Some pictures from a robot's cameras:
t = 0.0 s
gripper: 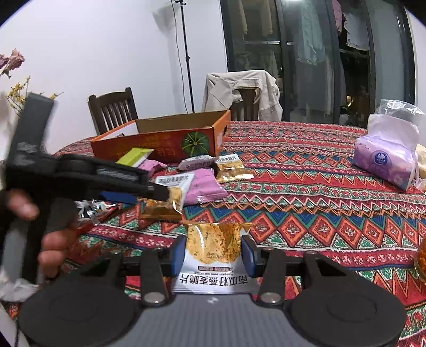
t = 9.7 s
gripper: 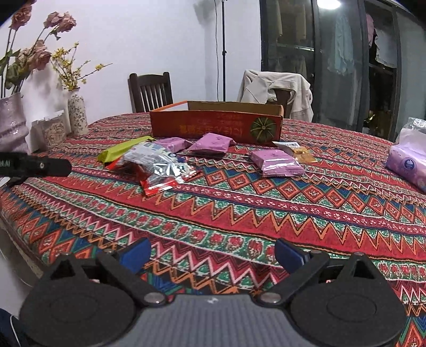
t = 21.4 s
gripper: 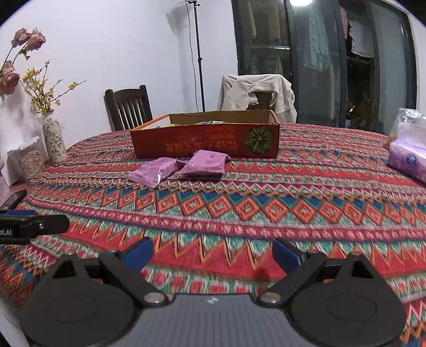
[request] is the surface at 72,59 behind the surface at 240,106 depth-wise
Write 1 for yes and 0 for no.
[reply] 0
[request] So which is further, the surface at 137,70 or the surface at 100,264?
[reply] the surface at 137,70
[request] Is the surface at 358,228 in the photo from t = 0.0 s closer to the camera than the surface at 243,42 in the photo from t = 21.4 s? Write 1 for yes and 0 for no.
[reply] 1
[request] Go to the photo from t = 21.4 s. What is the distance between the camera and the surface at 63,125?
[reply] about 62.3cm
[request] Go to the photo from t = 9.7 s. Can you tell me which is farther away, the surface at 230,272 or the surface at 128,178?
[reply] the surface at 128,178
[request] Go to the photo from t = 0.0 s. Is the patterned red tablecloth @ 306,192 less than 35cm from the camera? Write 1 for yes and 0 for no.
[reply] 1
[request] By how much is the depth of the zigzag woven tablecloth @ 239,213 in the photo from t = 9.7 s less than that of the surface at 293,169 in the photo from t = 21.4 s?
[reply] 10.7cm
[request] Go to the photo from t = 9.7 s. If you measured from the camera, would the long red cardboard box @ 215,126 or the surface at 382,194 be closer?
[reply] the surface at 382,194
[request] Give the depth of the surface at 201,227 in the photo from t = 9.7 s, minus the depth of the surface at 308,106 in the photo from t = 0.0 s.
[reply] -170.2cm
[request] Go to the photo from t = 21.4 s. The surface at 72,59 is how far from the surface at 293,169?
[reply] about 98.3cm
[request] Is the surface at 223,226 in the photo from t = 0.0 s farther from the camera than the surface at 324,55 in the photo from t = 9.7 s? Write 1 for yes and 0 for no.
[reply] 0
